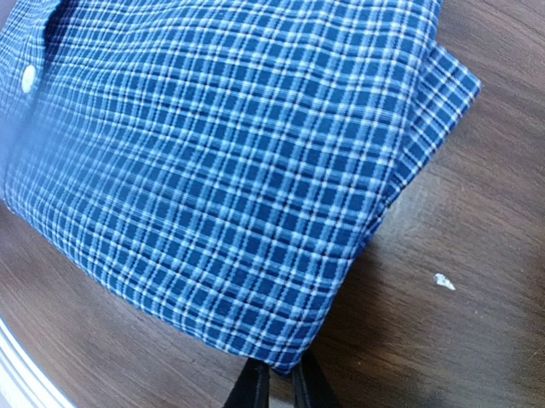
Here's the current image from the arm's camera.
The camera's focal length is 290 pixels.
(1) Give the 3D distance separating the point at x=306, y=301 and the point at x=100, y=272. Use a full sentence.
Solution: The straight-line distance between the point at x=306, y=301 and the point at x=100, y=272 is 6.5 cm.
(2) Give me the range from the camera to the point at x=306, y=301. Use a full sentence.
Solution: The distance between the camera and the point at x=306, y=301 comes out to 7.2 cm.
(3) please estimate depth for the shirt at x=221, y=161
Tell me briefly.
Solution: The depth at the shirt at x=221, y=161 is 8.1 cm.
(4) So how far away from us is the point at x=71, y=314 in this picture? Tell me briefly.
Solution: The depth of the point at x=71, y=314 is 12.3 cm.
